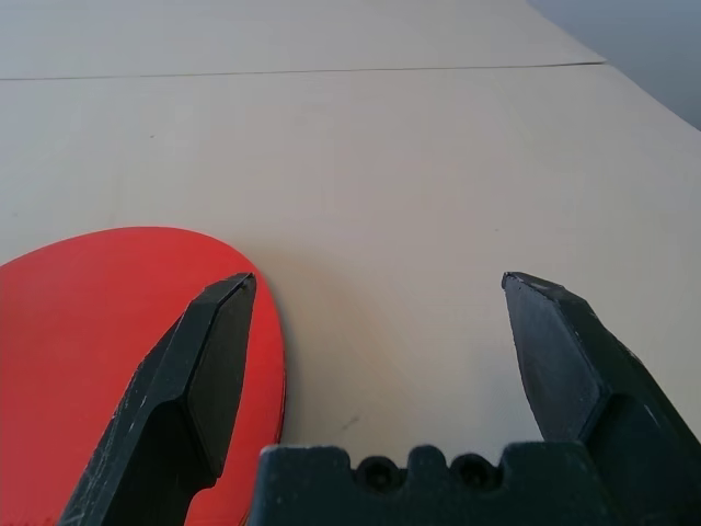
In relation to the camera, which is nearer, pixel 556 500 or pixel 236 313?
pixel 556 500

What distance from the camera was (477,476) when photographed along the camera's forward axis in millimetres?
62

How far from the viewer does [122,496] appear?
6.1cm

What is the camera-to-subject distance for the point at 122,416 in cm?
7.0

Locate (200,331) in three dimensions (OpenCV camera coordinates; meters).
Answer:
(-0.029, 0.014, 0.088)

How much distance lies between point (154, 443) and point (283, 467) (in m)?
0.025

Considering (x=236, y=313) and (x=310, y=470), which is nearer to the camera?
(x=310, y=470)

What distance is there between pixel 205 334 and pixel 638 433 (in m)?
0.082

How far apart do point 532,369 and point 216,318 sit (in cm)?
7.7

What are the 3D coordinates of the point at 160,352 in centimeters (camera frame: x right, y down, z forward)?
(-3.6, 1.7, 8.3)

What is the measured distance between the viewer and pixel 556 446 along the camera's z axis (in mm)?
63

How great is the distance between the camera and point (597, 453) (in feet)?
0.271

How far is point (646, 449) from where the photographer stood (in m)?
0.072

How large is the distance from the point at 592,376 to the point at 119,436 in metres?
0.084

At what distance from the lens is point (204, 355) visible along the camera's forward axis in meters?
0.084

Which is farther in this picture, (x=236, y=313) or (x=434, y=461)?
(x=236, y=313)

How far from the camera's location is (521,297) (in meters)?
0.114

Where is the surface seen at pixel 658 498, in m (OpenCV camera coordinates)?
(0.051, 0.038, 0.069)

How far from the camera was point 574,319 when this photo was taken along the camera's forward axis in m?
0.093
